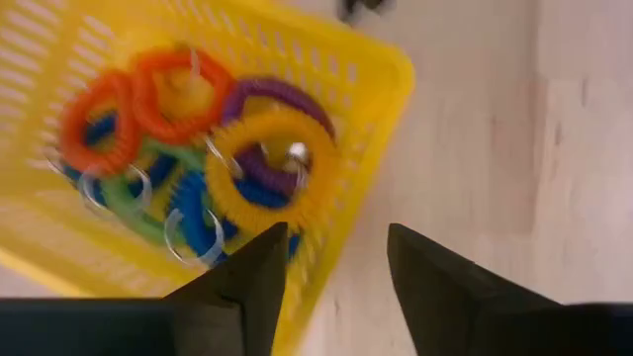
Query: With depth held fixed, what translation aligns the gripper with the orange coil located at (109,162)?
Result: 4.0 inches left and 0.5 inches up.
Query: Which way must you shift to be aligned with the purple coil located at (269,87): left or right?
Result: Left.
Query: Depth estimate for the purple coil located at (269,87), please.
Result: 5.4 inches.
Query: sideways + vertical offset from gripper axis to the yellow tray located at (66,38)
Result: 5.3 inches left and 2.6 inches up.
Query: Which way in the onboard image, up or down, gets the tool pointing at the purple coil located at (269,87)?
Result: Up.
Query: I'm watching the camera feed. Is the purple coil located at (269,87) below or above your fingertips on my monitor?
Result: Above.
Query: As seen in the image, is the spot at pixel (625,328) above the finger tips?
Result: No.
